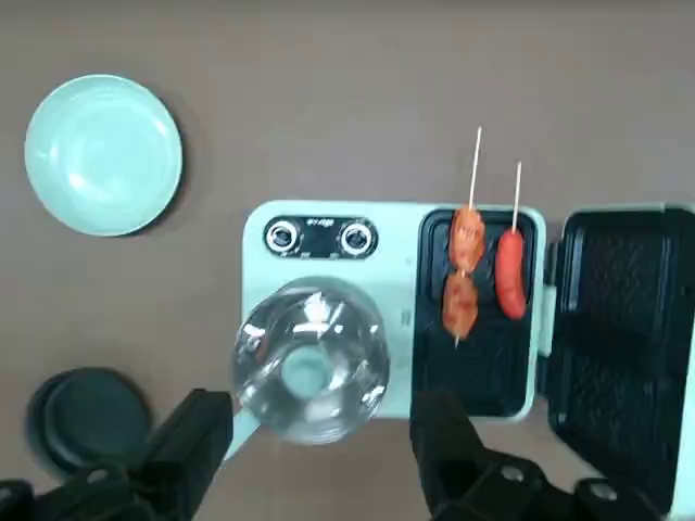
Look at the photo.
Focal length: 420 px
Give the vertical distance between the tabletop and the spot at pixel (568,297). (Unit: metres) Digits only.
0.090
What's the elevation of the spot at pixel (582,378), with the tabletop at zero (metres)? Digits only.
0.112
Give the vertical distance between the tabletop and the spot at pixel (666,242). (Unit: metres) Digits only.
0.197
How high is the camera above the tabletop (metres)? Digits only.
0.548
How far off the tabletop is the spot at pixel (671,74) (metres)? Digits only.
0.000
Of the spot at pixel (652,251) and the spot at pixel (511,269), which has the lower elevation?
spot at pixel (511,269)
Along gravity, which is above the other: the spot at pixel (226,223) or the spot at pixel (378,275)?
spot at pixel (378,275)
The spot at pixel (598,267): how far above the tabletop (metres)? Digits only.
0.124
